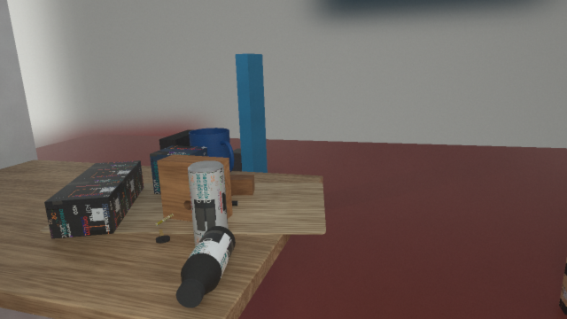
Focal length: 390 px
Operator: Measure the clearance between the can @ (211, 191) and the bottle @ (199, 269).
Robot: roughly 0.4 centimetres
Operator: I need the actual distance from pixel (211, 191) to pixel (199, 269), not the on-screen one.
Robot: roughly 13.2 centimetres
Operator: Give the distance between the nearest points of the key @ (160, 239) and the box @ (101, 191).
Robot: roughly 7.7 centimetres
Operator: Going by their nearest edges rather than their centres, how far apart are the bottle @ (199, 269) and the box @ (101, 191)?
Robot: roughly 19.1 centimetres
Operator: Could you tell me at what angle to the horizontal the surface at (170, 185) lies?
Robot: roughly 90°
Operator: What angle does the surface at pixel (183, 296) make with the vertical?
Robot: roughly 0°
